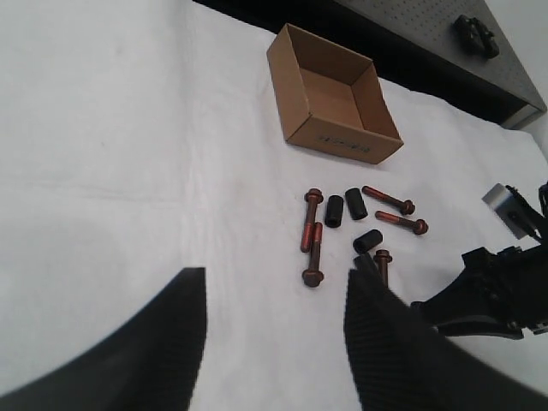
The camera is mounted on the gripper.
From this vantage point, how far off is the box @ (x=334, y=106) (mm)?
approximately 574 millimeters
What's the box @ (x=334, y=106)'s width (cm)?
approximately 17.2 centimeters
